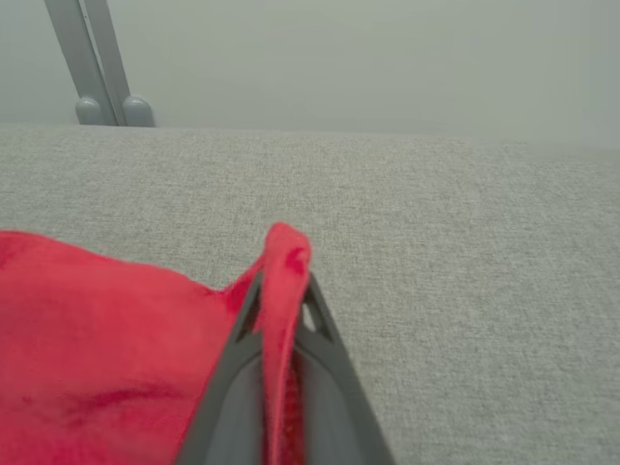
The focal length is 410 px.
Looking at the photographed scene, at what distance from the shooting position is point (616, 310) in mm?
187

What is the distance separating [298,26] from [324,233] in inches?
15.90

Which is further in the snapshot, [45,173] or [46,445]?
[45,173]

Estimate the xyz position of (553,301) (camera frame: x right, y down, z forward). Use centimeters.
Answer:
(10.5, 3.0, 18.7)

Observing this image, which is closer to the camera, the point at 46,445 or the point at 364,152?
the point at 46,445

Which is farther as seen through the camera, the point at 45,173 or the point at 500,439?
the point at 45,173

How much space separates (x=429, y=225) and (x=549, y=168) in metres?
0.117

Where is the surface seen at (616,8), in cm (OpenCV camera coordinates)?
(36.3, -26.7, 51.9)

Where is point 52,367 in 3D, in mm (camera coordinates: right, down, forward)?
(-83, 44, 123)

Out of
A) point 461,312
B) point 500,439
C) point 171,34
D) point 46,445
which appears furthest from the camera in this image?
point 171,34

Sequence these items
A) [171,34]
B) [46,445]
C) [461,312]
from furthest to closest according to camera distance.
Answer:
1. [171,34]
2. [461,312]
3. [46,445]

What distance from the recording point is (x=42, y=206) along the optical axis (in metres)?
0.201

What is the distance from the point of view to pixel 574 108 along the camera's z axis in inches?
23.93

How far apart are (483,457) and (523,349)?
0.050 metres

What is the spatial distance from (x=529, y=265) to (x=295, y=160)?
13.8 centimetres

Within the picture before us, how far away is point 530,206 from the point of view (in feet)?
0.784

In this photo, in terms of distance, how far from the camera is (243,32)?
20.42 inches

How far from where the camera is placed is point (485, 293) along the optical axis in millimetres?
186

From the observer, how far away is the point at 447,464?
0.132 m

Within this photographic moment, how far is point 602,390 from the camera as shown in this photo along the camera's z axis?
0.157 metres

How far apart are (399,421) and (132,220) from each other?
0.151 m

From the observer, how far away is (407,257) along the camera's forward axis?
7.78 inches

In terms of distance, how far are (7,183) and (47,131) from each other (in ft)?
0.222
